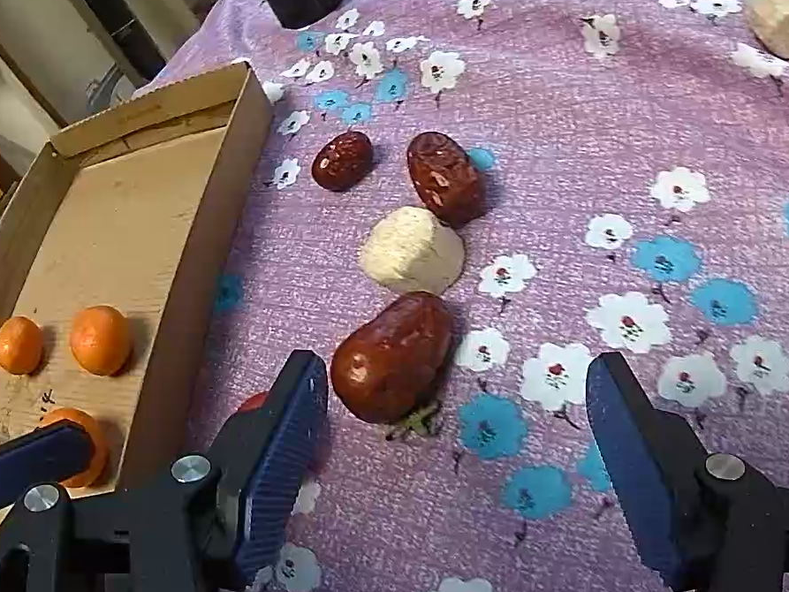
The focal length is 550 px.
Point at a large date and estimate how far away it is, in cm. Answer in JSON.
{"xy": [393, 355], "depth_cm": 16.5}
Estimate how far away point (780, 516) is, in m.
0.061
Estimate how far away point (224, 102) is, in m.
0.308
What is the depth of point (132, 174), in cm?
32.0
